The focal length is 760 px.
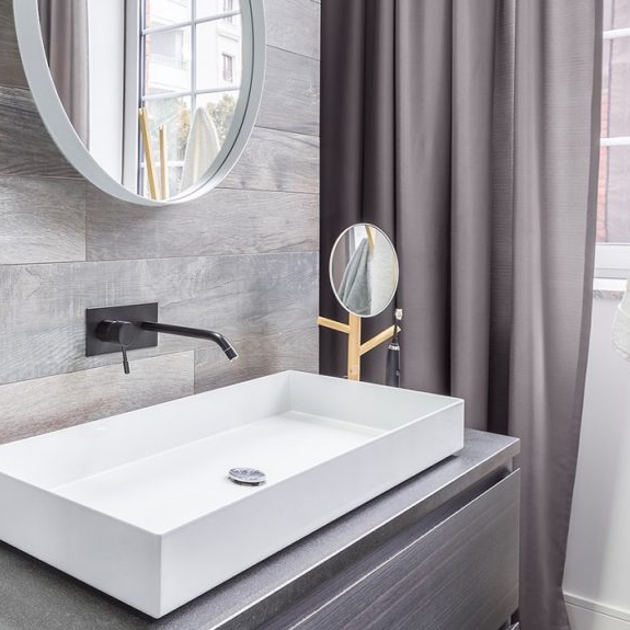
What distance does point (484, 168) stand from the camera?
70.4 inches

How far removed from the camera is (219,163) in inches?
54.8

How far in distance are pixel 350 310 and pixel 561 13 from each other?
2.73 ft

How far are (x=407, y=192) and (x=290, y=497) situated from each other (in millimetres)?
1107

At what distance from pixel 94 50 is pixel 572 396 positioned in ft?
4.20

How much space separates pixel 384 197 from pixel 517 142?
354mm

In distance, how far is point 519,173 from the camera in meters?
1.74

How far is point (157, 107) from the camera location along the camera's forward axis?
1.26 metres

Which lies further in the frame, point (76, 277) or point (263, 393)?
point (263, 393)

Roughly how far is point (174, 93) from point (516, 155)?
2.79ft

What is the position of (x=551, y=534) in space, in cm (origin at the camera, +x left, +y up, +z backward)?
(-54, -49, -184)

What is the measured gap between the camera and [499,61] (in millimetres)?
1767

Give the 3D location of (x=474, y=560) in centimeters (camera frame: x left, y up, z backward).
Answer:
(-25, -37, -124)

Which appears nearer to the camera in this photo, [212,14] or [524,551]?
[212,14]

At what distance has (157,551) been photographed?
2.46 ft

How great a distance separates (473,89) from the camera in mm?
1753

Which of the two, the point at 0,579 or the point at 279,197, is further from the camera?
the point at 279,197

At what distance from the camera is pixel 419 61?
1836 mm

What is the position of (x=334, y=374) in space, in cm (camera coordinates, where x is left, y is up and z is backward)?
(-5, -15, -207)

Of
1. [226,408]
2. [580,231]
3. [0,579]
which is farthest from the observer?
[580,231]

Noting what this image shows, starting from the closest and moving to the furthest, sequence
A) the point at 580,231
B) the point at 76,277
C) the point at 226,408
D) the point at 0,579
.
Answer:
the point at 0,579, the point at 76,277, the point at 226,408, the point at 580,231

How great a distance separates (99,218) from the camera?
1197mm

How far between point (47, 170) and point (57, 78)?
14 cm
